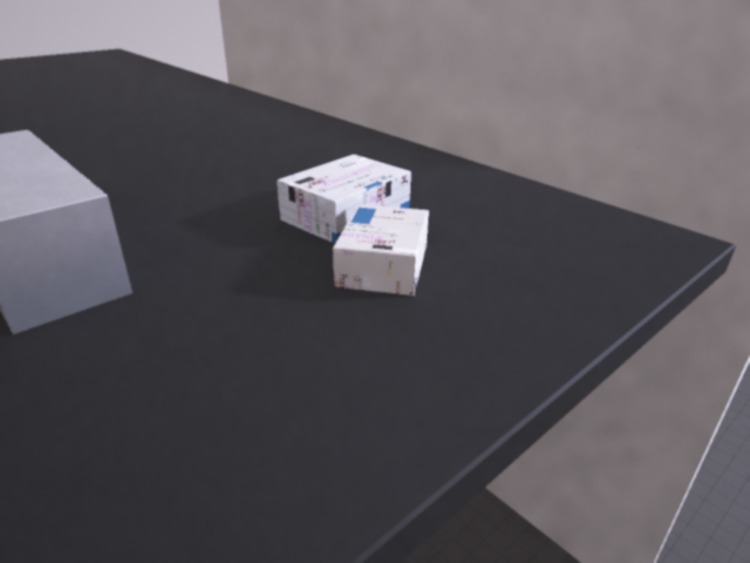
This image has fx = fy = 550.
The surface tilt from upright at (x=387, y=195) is 0°.
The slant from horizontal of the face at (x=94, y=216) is 90°.
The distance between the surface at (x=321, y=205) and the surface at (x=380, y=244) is 0.089m.
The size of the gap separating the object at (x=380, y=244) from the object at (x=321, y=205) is 0.007m.
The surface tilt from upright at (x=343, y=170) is 90°.
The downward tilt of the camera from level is 31°.
